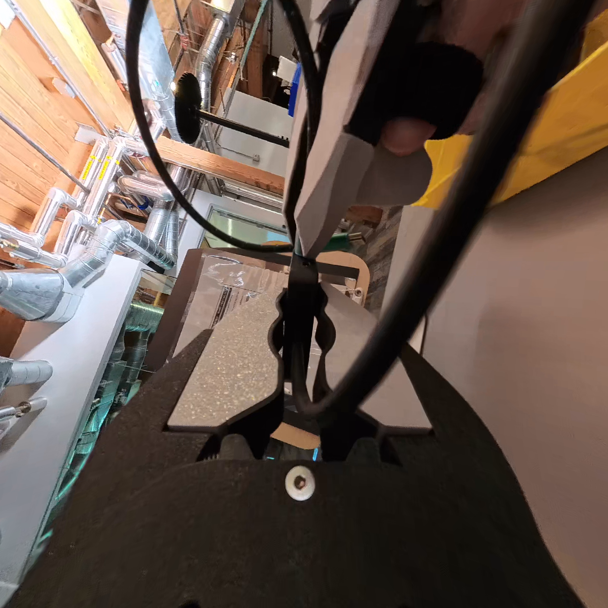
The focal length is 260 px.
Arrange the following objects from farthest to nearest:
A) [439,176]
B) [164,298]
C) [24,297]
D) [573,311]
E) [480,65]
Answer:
[164,298] > [24,297] > [439,176] > [573,311] > [480,65]

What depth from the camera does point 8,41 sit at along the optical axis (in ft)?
6.38

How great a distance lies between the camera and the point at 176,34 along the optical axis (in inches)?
128.07

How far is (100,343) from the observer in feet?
8.10

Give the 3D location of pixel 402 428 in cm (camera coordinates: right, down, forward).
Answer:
(2.4, 3.1, 6.3)

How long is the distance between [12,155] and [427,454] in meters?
3.54

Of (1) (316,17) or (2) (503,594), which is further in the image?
(1) (316,17)

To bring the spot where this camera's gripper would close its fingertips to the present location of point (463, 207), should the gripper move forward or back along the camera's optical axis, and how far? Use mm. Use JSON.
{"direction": "back", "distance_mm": 103}

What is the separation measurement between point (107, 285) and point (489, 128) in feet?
10.54

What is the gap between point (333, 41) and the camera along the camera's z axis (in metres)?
0.12

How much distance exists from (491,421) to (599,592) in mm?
130

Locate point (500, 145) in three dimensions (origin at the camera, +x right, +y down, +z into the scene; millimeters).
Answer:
(29, -24, 38)

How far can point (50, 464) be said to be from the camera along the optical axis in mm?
2270

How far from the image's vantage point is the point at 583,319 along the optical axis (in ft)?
0.76

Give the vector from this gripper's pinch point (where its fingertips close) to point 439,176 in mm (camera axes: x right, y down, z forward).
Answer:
(222, -199, 272)

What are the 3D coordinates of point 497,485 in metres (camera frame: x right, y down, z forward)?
(0.040, 0.038, 0.053)

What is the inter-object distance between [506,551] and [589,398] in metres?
0.27

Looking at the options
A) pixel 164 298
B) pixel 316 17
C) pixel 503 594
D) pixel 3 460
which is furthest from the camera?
pixel 164 298

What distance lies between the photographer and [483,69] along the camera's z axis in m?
0.09

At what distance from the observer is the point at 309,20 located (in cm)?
438.0

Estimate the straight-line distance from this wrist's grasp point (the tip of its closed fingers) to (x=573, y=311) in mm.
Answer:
275

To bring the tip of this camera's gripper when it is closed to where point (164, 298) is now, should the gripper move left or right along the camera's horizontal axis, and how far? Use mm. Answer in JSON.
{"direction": "left", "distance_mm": 2470}

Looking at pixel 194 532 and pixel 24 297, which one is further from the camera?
pixel 24 297

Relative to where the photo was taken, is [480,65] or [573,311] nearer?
[480,65]

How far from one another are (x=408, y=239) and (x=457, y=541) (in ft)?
2.14

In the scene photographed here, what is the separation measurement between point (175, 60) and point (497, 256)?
4710mm

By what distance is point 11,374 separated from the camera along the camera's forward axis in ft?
6.56
